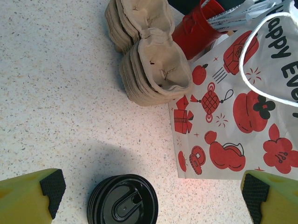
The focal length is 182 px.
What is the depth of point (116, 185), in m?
0.237
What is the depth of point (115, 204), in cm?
24.4
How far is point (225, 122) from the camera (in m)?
0.270
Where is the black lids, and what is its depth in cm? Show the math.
Location: (123, 203)
Endpoints: (89, 198), (157, 198)
Size in the image = 157 - 89 = 68 px
Physical size ~ 9.6 cm
Depth = focal length * physical size / size in the image = 182 * 9.6 / 68 = 25.7 cm
